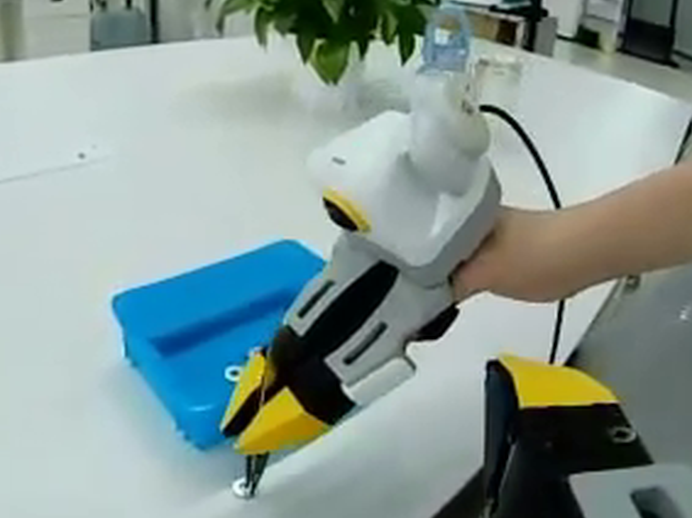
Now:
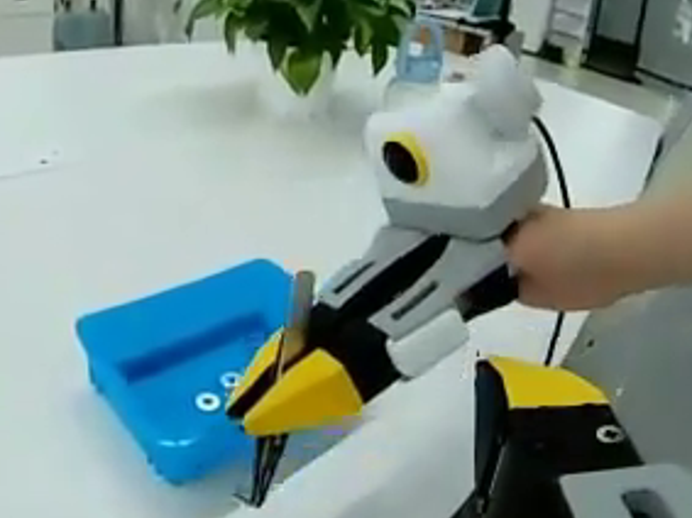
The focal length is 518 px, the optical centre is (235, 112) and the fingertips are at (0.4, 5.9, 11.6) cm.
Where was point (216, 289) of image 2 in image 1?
[244, 268]
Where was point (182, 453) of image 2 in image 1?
[210, 419]
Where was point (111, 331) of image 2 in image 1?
[145, 308]
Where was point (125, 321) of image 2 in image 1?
[159, 298]
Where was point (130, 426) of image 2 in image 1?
[162, 397]
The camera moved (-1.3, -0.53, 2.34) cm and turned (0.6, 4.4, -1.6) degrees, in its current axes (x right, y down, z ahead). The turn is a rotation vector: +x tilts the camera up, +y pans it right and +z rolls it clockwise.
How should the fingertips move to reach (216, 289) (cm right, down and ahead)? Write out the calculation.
Same point in image 1: (244, 268)
Lens distortion: small
With the camera's turn undone = (244, 268) rotated by (-0.6, -4.4, 1.6) degrees = (200, 274)
Disparity in x = 200 - 216 = -16 px
Pixels from centre = 200 - 235 = -35 px
Depth = (focal length * move right - pixels from centre * move ahead) / disparity = (518 * (-1.3) - (-35) * 2.34) / (-16) = (-673.4 - (-81.9)) / (-16) = -591.5 / (-16) = 37.0 cm
Right of the camera ≈ -1.4 cm
Down from the camera ≈ 13.2 cm
Offset = (right, down, depth) - fingertips = (-1.4, 13.2, 37.0) - (0.4, 5.9, 11.6) = (-1.8, 7.3, 25.4) cm
Between the fingers? no
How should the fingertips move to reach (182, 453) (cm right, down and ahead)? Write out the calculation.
Same point in image 1: (210, 419)
Lens distortion: too large to triangulate
Depth ≈ 23.1 cm
Right of the camera ≈ -2.8 cm
Down from the camera ≈ 18.1 cm
Offset = (right, down, depth) - fingertips = (-2.8, 18.1, 23.1) - (0.4, 5.9, 11.6) = (-3.2, 12.2, 11.5) cm
Between the fingers? no
